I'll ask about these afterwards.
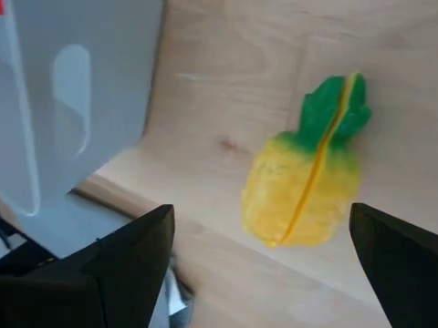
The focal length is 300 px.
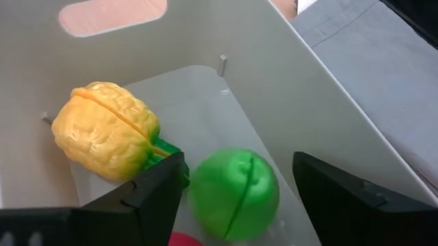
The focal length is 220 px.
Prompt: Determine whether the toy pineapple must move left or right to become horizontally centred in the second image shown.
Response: right

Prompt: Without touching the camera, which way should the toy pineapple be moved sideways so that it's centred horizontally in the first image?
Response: left

